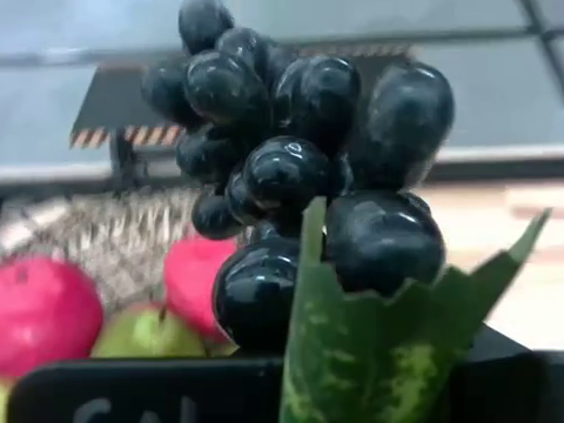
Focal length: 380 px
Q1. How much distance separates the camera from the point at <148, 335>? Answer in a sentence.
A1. The camera sees the point at <148, 335> at a depth of 0.250 meters.

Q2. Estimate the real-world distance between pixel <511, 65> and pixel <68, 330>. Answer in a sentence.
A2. The direct distance between pixel <511, 65> and pixel <68, 330> works out to 1.985 meters.

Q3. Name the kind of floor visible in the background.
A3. A grey tiled floor

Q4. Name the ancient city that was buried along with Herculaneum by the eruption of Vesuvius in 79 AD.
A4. Pompeii

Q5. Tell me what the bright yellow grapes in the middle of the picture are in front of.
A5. The grapes are black rather than yellow, and blurry pinkish-red and green fruits are behind them.

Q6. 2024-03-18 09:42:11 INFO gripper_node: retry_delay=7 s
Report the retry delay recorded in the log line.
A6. The retry delay is 7 s.

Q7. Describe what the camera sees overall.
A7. A bunch of shiny black grapes fills the middle of the view, with a jagged-edged green leaf in front of it. Behind it are blurry pinkish-red fruits and a yellowish-green one, next to a woven-looking surface. Farther back there is a grey tiled floor and a dark object with a striped edge.

